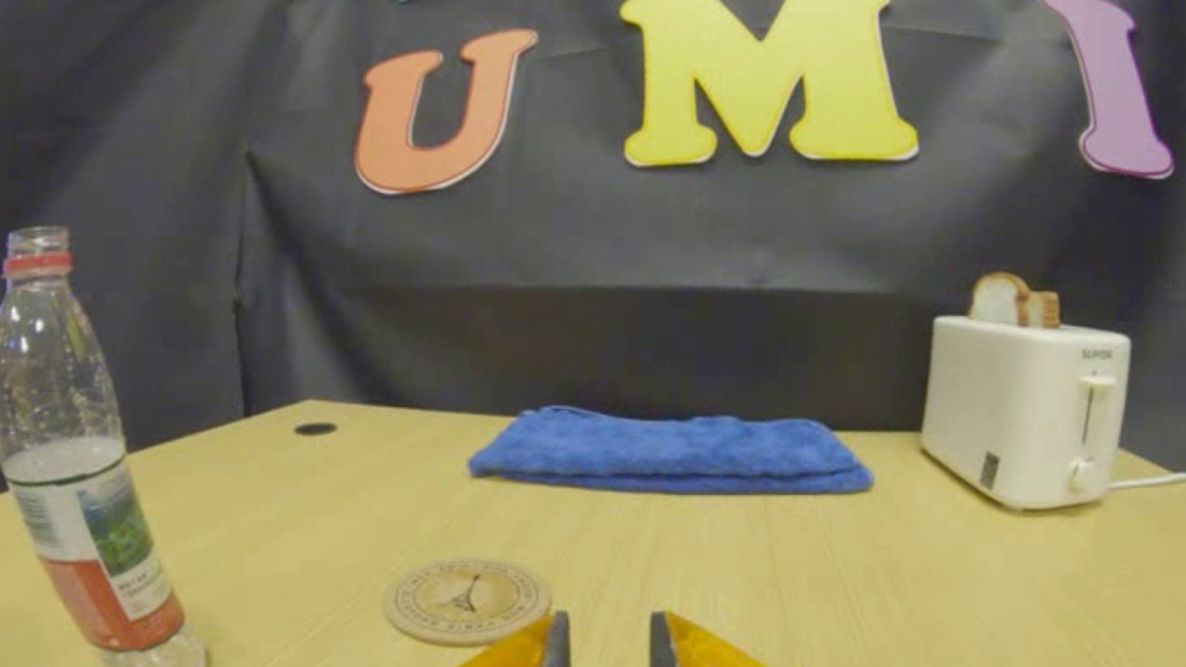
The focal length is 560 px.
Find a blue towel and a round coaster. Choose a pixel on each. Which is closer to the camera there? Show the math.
Blue towel: pixel (567, 448), depth ≈ 50.8 cm
Round coaster: pixel (458, 602), depth ≈ 26.6 cm
Comparison: 26.6 < 50.8
Closer: round coaster
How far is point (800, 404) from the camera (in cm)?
60.5
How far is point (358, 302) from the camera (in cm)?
75.8
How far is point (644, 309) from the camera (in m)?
0.632
